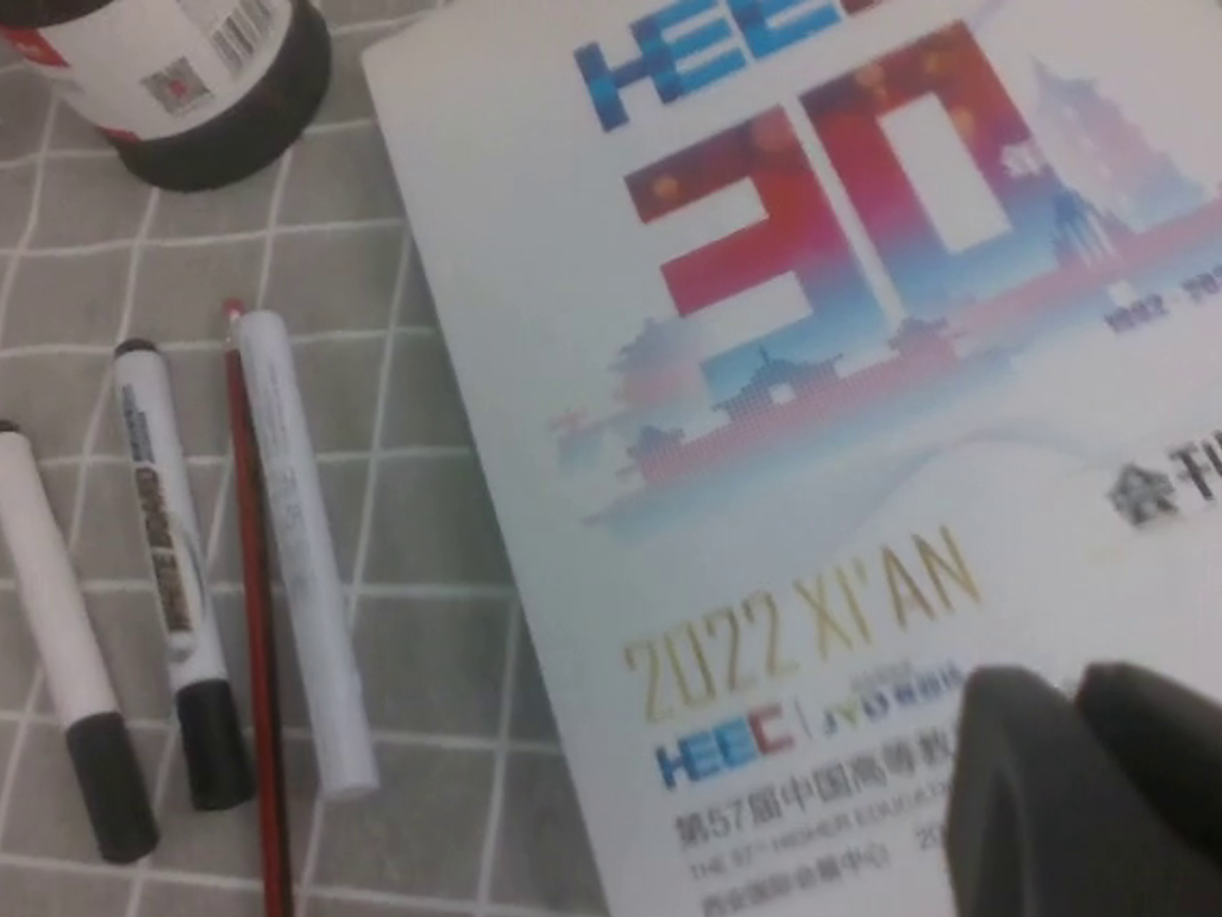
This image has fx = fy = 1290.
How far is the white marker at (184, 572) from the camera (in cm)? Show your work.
Real span ~ 1.5 cm
Edges: (152, 579), (205, 569)
Span in the image = sqrt((205 - 152)**2 + (579 - 569)**2) = 54 px
Depth = focal length * real span / span in the image = 1290 * 1.5 / 54 = 35.8 cm
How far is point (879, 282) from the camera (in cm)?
32.2
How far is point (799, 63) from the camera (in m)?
0.35
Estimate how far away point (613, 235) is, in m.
0.35
